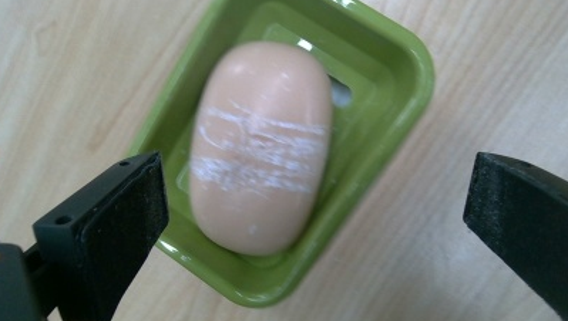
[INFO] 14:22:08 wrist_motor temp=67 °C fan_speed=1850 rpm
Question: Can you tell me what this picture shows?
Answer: A smooth, peach-coloured bar that looks like soap sits in a green dish on a light wood-grain surface, with dark gripper fingers at the left and right edges.

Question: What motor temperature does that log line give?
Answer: The log line gives a motor temperature of 67 °C.

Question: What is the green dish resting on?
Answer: The green dish is resting on a light wood-grain surface.

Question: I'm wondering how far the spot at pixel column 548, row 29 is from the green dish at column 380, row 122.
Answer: Somewhere around 90 millimetres.

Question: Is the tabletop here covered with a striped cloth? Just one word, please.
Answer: No

